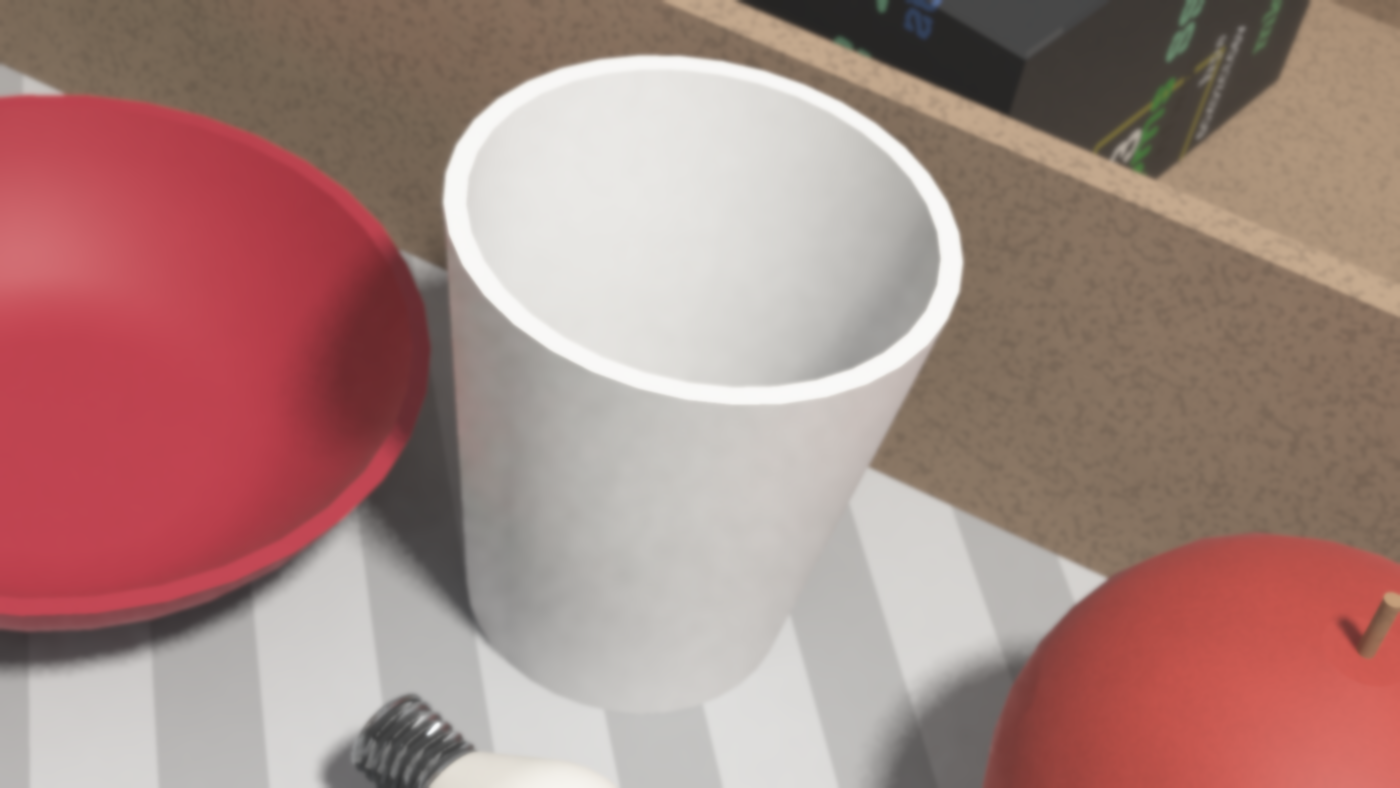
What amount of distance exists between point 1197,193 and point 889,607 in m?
0.14

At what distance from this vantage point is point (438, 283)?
0.45 metres

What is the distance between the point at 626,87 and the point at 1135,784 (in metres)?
0.13

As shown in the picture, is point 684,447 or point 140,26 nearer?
point 684,447

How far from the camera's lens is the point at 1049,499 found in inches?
16.56

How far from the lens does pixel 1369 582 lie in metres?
0.33

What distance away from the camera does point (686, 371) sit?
407 mm

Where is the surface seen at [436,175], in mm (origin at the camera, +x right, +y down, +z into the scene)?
(-46, -38, 440)

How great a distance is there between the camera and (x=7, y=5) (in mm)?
463

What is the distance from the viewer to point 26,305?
423mm

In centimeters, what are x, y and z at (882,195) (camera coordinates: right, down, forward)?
(2.7, -2.9, 37.1)

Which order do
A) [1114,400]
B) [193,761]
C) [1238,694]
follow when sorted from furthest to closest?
1. [1114,400]
2. [193,761]
3. [1238,694]

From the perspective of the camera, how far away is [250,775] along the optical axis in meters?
0.37

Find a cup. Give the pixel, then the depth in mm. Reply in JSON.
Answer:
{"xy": [687, 279], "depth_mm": 397}

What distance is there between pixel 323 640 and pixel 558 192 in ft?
0.26

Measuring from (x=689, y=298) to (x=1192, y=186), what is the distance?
0.15m

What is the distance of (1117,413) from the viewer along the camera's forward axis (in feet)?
1.32

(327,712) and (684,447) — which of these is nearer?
(684,447)
